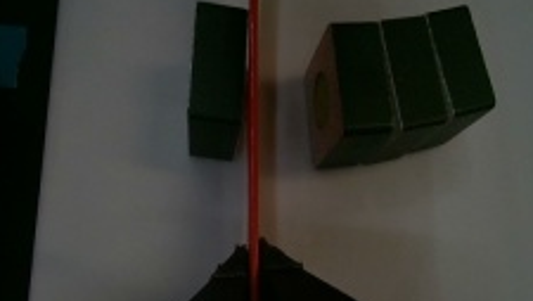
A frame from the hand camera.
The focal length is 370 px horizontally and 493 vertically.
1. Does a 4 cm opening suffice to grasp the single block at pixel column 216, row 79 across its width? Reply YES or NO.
YES
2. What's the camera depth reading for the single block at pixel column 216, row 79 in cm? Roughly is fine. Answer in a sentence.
The camera is 12 cm from the single block at pixel column 216, row 79.
